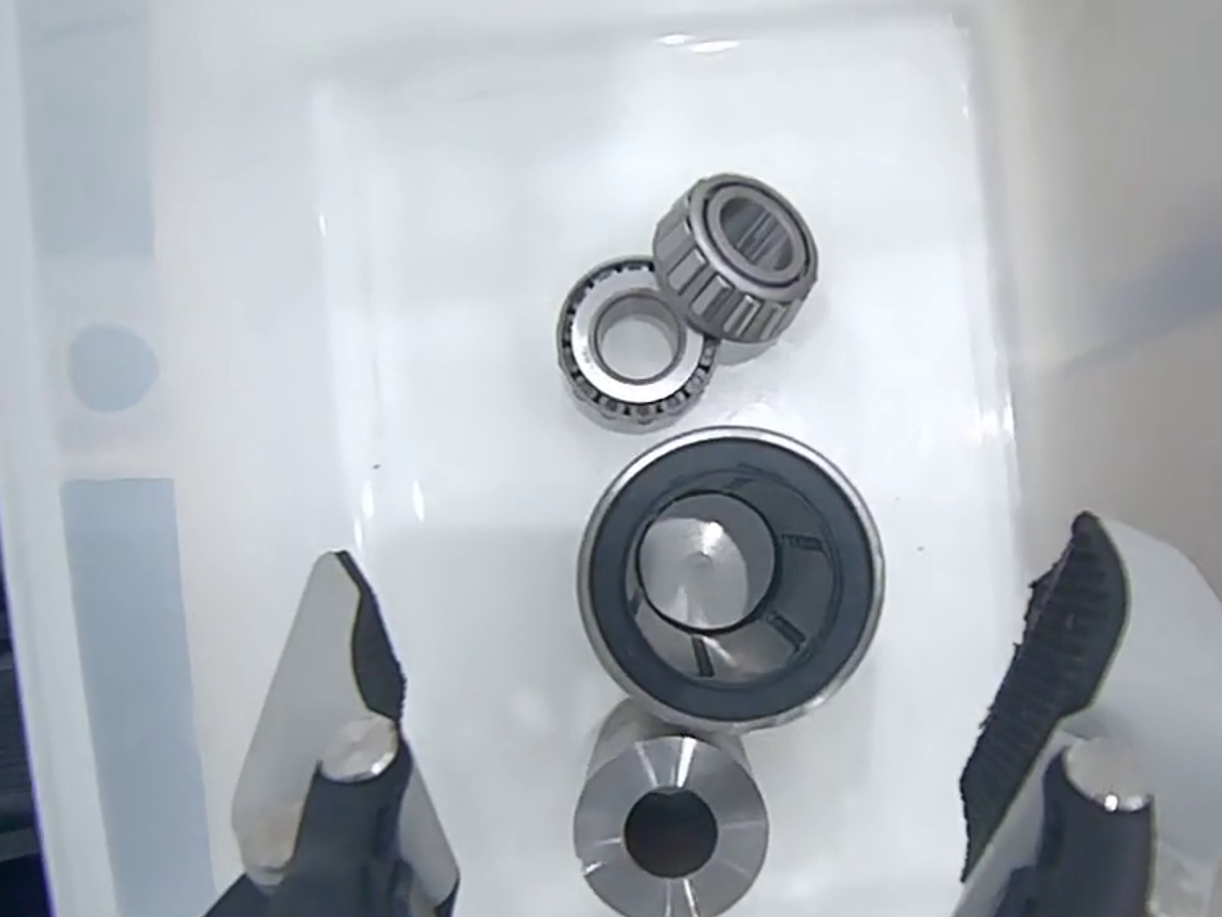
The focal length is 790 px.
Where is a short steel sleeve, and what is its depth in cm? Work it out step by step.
Position in the image: (670, 831)
Opposite edges: (580, 795), (765, 855)
Span in pixels = sqrt((765 - 580)^2 + (855 - 795)^2) = 194 px
True span: about 3.7 cm
Depth = focal length * true span / span in pixels = 790 * 3.7 / 194 = 15.1 cm
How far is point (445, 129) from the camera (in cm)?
19.2
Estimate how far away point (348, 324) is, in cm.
19.3
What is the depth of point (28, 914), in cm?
46.1
